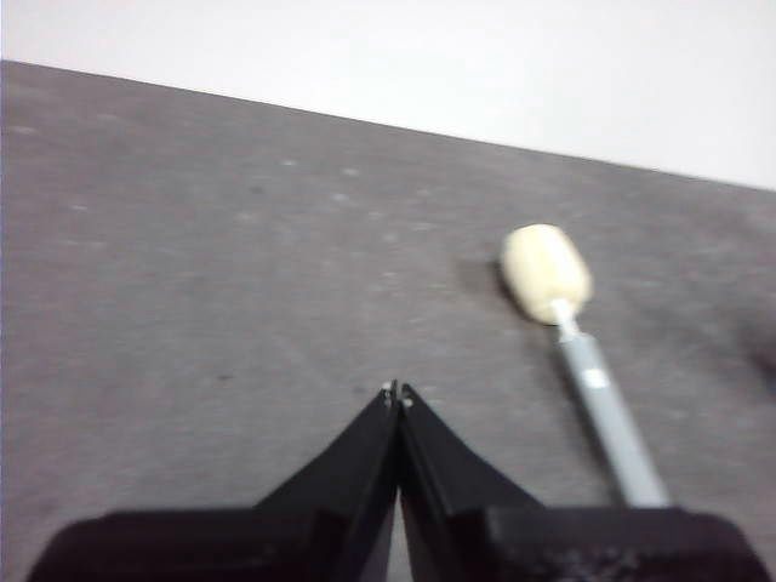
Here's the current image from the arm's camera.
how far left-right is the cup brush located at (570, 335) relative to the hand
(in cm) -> 11.6 to the right
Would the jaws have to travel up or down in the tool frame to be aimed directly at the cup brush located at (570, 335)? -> down
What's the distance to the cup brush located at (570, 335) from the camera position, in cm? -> 36.9
